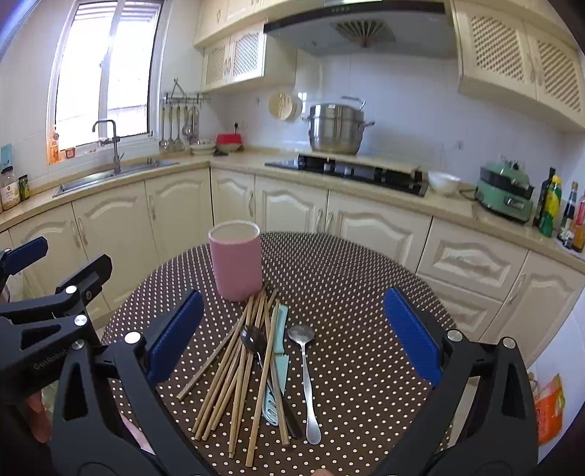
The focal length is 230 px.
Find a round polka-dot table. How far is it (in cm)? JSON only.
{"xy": [347, 293], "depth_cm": 38.4}
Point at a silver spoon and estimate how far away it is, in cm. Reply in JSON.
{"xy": [305, 366], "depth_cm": 23.9}
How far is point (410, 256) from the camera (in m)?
0.737
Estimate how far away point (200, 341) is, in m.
0.261
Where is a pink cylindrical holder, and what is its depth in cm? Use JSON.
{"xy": [237, 259], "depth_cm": 32.0}
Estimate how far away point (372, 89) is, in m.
1.101
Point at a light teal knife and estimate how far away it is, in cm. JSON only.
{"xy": [283, 369], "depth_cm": 23.3}
